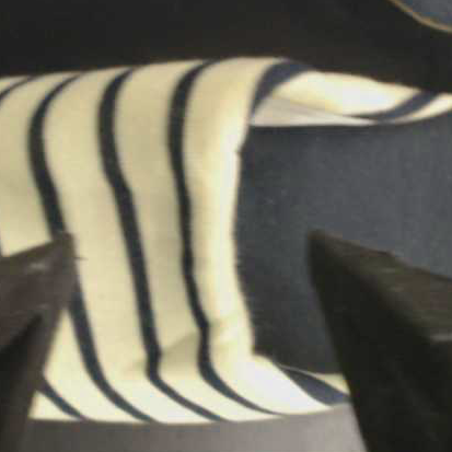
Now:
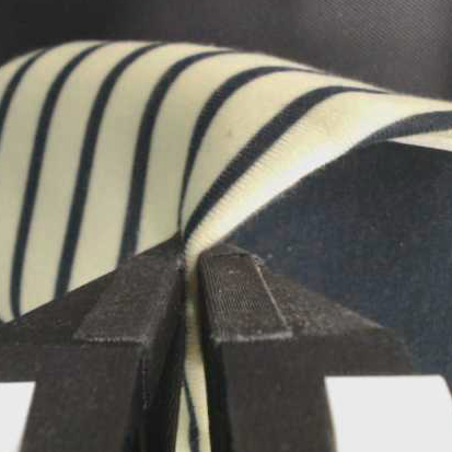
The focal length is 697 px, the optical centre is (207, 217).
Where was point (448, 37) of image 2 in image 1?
out of view
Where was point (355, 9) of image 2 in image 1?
out of view
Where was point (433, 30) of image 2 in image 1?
out of view
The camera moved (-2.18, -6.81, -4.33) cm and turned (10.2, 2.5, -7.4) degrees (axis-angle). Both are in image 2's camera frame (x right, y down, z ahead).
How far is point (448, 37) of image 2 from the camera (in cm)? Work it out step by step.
Match in image 1: out of view, so can't triangulate
Depth by eye ≈ 23.5 cm
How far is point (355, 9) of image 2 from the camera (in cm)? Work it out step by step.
Match in image 1: out of view, so can't triangulate
Depth by eye ≈ 23.6 cm
